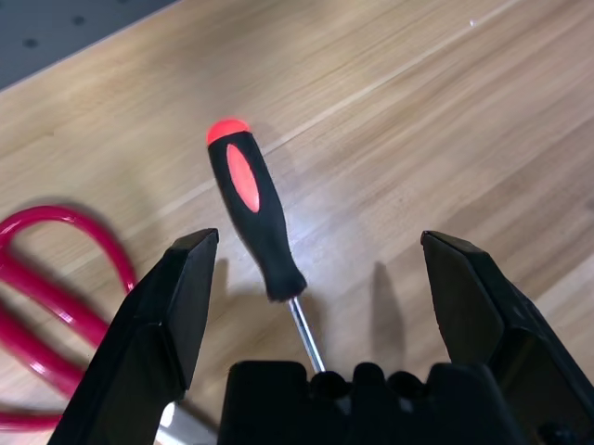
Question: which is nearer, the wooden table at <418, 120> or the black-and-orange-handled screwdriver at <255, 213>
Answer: black-and-orange-handled screwdriver

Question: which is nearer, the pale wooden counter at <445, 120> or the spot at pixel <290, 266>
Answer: spot at pixel <290, 266>

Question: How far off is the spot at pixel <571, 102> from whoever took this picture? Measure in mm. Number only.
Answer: 192

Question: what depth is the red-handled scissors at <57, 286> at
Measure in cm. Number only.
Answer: 16.8

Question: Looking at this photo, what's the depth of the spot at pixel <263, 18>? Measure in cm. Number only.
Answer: 19.7

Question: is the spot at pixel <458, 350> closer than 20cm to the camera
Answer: Yes

